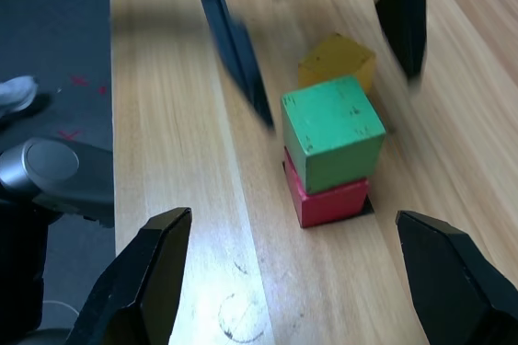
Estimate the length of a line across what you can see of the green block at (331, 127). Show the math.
Physical size ≈ 5.5 cm
Opposite edges: (317, 84), (349, 181)
Size in pixels = sqrt((349 - 317)^2 + (181 - 84)^2) = 102 px
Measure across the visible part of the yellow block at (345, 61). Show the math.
Physical size ≈ 5.0 cm
Opposite edges: (304, 59), (375, 64)
Size in pixels = sqrt((375 - 304)^2 + (64 - 59)^2) = 71 px
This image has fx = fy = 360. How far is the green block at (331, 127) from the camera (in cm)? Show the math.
Depth = focal length * physical size / size in pixels = 360 * 5.5 / 102 = 19.4 cm
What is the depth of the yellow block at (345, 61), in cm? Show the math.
Depth = focal length * physical size / size in pixels = 360 * 5.0 / 71 = 25.4 cm
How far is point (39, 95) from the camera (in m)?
1.436
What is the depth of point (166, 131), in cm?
28.2
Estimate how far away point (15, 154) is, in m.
0.411
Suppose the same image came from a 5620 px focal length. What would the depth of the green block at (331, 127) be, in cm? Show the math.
Depth = focal length * physical size / size in pixels = 5620 * 5.5 / 102 = 303.0 cm
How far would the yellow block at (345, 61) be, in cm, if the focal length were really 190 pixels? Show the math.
Depth = focal length * physical size / size in pixels = 190 * 5.0 / 71 = 13.4 cm
